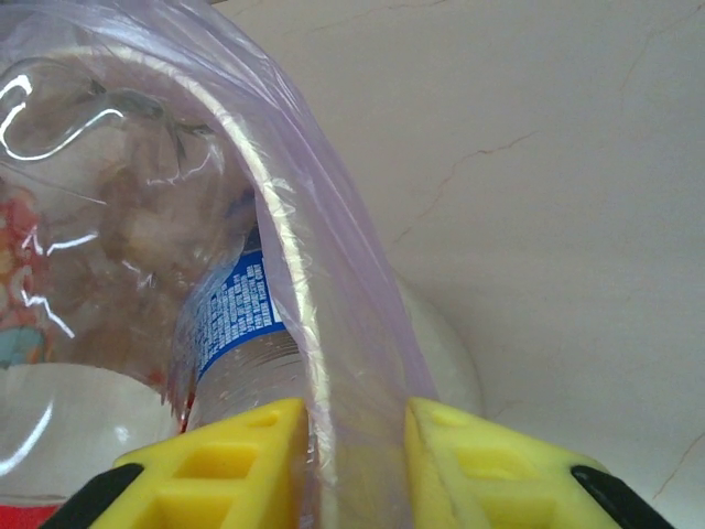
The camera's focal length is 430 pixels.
**Question:** What's the spatial distance between the blue-labelled bottle @ (237,309) and the liner @ (331,276), in cm? A rough figure will do. Don't use digits.
**Answer:** six centimetres

**Question:** Please compare the liner @ (331,276) and the blue-labelled bottle @ (237,309) and say which is nearer to the camera.
**Answer:** the liner

**Question:** Let me know whether the spot at (609,260) is farther from the camera than 70 centimetres.
**Answer:** no

